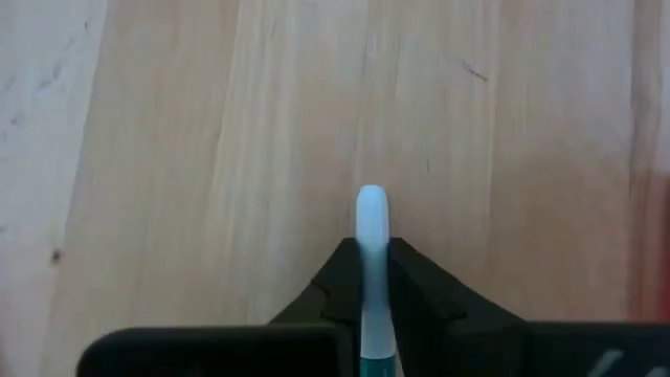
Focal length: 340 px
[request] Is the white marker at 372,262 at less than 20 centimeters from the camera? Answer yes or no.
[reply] Yes
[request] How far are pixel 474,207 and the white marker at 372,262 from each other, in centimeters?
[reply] 3.2
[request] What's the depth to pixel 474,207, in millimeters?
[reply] 93
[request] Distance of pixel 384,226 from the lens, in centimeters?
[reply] 9.3
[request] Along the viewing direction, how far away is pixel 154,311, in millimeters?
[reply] 93
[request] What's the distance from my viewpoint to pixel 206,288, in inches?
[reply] 3.7
